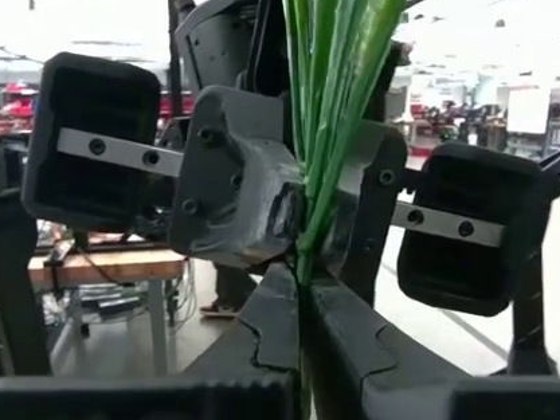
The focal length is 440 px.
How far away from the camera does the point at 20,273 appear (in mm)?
424

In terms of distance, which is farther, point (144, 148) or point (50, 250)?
point (50, 250)

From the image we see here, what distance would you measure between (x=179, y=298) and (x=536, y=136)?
4.396 meters

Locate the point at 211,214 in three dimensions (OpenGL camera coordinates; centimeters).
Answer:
(-2.3, -0.1, -14.4)

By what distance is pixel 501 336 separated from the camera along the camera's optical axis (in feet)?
8.710

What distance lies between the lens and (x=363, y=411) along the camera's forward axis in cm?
6.3

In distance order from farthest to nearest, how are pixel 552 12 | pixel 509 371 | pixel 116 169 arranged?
pixel 552 12, pixel 509 371, pixel 116 169

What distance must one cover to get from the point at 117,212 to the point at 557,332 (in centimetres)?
317.4

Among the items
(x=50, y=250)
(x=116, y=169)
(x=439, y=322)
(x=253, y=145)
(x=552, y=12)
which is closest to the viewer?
(x=253, y=145)

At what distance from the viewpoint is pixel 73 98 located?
6.05 inches

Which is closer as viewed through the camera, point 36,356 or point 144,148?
point 144,148

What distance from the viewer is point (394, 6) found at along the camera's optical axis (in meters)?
0.095

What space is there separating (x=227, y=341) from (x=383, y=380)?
0.024 meters

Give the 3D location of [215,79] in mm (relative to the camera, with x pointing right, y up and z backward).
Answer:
(-35, 71, -236)

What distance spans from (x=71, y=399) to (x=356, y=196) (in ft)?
0.405

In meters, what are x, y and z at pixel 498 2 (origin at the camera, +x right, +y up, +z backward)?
(2.468, 2.353, -4.986)

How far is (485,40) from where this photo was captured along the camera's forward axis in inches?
202.39

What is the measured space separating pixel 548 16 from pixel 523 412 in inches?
239.04

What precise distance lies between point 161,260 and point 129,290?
132.1 centimetres

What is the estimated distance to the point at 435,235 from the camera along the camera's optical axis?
0.567 ft

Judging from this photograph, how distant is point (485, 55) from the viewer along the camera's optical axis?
5.184 metres

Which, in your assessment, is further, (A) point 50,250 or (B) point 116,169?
(A) point 50,250

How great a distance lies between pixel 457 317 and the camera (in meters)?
2.882
